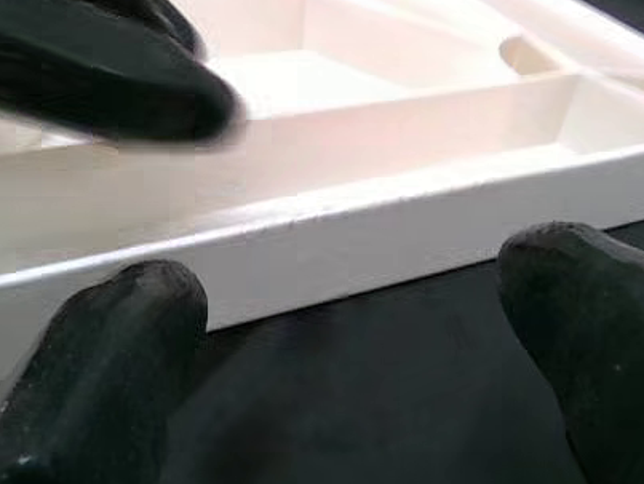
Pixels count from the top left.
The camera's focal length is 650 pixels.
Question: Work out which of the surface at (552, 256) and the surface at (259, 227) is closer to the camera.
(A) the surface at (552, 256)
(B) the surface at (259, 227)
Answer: (A) the surface at (552, 256)

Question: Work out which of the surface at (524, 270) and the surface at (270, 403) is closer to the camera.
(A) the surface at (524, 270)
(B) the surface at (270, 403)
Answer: (A) the surface at (524, 270)

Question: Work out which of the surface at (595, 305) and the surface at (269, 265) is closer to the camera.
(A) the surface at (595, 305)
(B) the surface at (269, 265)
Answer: (A) the surface at (595, 305)

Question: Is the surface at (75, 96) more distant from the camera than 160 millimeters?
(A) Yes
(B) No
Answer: (B) No

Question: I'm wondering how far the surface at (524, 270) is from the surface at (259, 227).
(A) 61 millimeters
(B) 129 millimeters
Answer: (A) 61 millimeters

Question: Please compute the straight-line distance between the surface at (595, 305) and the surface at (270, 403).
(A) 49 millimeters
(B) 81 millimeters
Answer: (B) 81 millimeters

